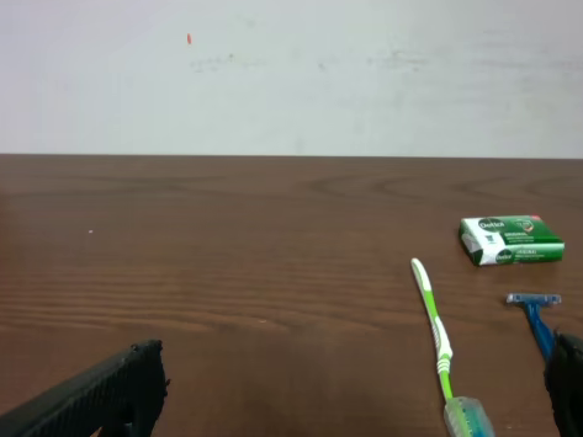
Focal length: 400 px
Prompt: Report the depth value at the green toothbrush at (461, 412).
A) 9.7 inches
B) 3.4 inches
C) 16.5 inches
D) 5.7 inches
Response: A)

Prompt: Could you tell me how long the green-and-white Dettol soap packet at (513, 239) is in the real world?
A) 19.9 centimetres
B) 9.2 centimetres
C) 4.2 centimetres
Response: B)

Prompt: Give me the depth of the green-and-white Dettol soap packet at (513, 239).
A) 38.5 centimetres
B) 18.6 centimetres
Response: A)

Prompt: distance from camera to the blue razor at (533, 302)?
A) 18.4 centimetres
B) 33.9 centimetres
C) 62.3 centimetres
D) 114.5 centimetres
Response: B)

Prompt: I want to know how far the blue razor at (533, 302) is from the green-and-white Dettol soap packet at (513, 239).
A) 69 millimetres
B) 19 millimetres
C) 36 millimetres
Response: A)

